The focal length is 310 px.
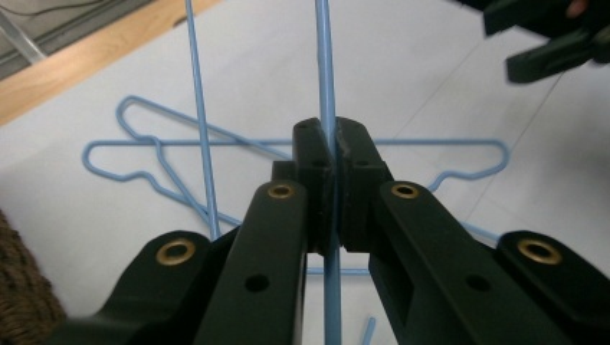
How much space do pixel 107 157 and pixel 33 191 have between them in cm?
6.3

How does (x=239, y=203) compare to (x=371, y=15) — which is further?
(x=371, y=15)

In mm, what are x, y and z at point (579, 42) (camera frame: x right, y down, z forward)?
(160, -76, 181)

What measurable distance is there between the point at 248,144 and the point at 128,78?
0.540ft

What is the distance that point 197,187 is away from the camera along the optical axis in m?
0.27

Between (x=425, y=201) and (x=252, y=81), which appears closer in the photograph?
(x=425, y=201)

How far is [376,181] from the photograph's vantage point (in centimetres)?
8.5

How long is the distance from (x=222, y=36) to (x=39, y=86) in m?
0.22

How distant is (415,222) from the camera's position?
0.07 meters

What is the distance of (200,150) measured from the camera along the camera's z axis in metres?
0.29

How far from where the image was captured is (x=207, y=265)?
0.06 m

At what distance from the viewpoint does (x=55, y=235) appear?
24.9 cm

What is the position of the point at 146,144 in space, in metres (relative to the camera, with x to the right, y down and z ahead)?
(-0.151, -0.027, 0.295)

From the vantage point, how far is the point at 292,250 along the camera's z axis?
2.37 inches

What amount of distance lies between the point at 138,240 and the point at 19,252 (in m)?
0.08

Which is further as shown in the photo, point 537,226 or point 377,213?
point 537,226

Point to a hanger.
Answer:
[327, 74]

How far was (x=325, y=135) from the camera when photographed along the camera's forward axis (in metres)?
0.11
